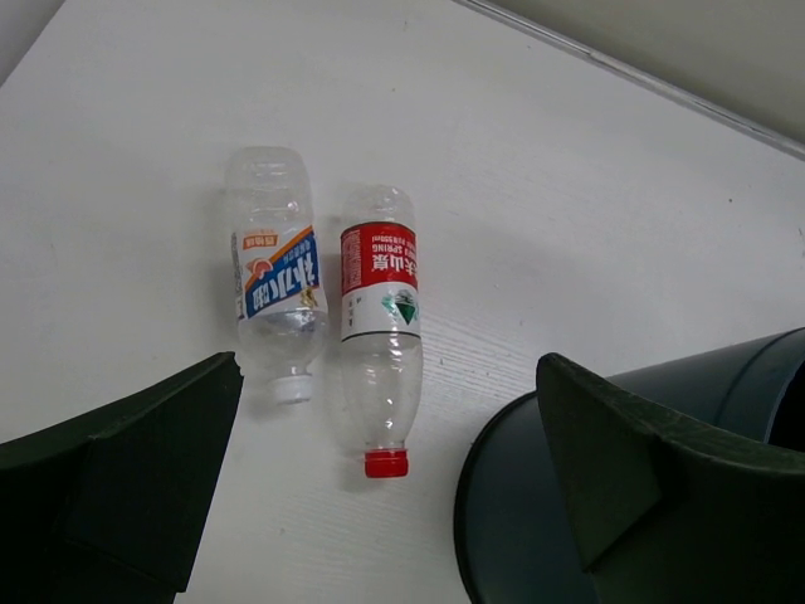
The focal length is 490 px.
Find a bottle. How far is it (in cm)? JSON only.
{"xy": [381, 345], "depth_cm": 36.6}
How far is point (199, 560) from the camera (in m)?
0.34
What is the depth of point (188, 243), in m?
0.40
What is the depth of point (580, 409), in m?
0.11
